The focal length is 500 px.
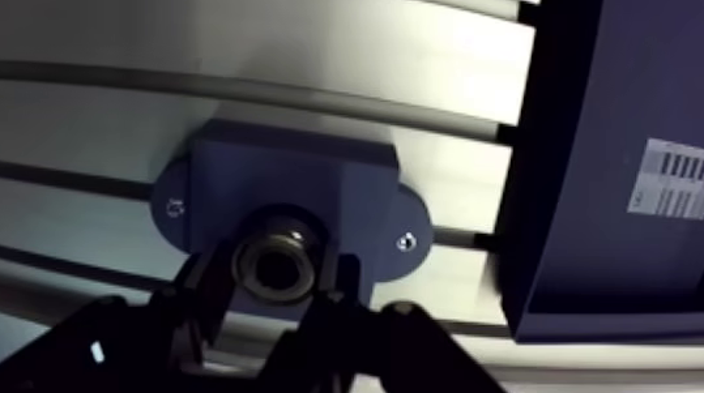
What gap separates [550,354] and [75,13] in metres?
0.284

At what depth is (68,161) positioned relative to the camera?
19.9cm

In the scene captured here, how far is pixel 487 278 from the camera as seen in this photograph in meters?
0.224

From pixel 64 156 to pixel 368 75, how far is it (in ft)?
0.454

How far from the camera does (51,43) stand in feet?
0.577

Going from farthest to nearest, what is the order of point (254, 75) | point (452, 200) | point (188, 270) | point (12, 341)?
point (12, 341) > point (452, 200) > point (254, 75) > point (188, 270)

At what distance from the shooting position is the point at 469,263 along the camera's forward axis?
22.0cm

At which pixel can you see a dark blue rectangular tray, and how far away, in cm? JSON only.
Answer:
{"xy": [636, 84], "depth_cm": 17.7}

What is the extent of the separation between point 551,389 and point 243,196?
19.5 cm

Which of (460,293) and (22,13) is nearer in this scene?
(22,13)

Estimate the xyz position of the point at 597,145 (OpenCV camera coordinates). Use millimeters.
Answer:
(101, -22, 189)

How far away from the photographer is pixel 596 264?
0.213 m

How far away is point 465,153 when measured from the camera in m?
0.198

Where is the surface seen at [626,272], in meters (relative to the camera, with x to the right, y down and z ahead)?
(0.134, 0.036, 0.216)

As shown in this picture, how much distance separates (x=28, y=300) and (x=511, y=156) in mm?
258

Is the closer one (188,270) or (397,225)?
(188,270)

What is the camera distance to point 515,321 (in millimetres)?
200

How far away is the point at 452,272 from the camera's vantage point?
0.730ft
